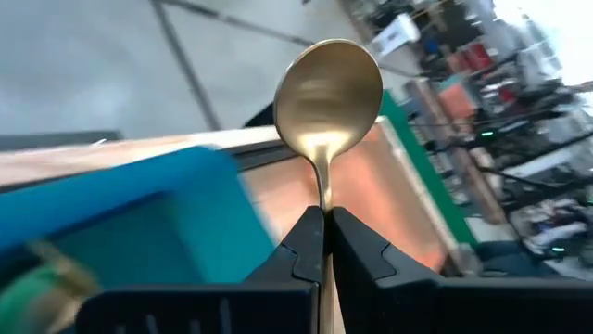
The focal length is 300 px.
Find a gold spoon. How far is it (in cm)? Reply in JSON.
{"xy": [346, 109], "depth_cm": 12.3}
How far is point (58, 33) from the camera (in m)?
1.144
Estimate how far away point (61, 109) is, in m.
1.033
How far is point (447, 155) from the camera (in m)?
1.387
